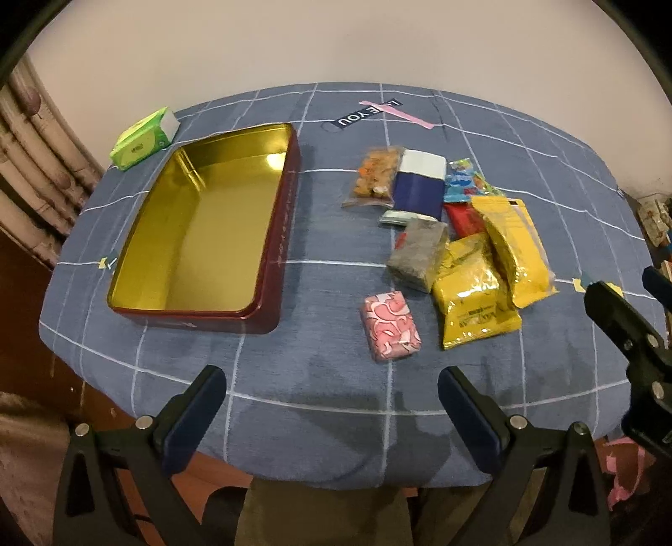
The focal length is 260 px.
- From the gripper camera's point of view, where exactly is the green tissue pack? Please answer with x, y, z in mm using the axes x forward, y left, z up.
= (325, 330, 288)
